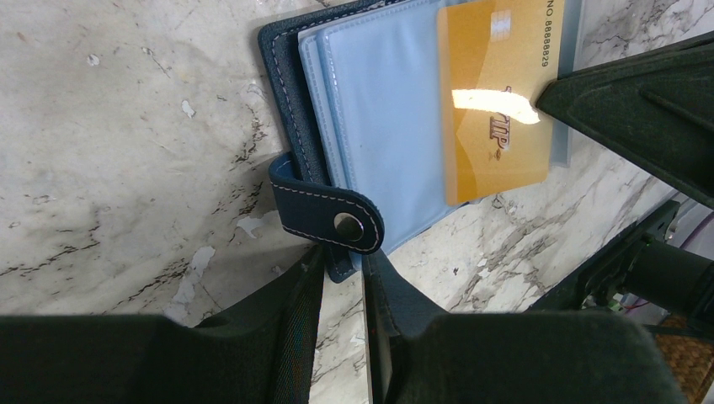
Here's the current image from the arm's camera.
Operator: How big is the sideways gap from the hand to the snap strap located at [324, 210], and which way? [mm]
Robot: Left: 3 mm
